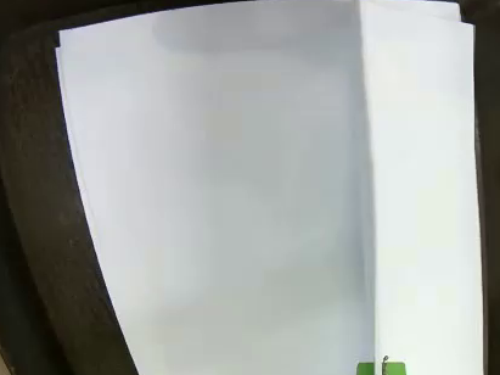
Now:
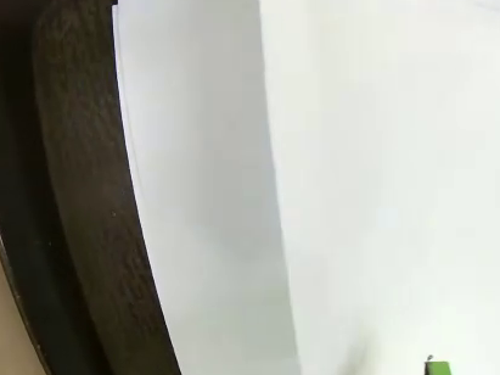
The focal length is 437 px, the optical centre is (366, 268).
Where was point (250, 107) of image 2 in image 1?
[187, 134]
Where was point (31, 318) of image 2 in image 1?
[2, 342]
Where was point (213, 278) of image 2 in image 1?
[164, 294]
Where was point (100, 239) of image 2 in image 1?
[59, 265]
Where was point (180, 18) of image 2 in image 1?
[119, 56]
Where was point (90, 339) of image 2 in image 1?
[57, 358]
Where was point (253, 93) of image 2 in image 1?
[189, 120]
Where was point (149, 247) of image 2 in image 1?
[103, 270]
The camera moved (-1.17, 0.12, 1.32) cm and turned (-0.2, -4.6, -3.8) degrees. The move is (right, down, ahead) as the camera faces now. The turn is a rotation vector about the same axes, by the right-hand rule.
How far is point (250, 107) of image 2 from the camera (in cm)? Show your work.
In image 1: (187, 134)
Lens distortion: too large to triangulate
Depth ~ 15.1 cm
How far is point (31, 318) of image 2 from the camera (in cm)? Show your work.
In image 1: (2, 342)
Lens distortion: too large to triangulate
Depth ~ 11.6 cm
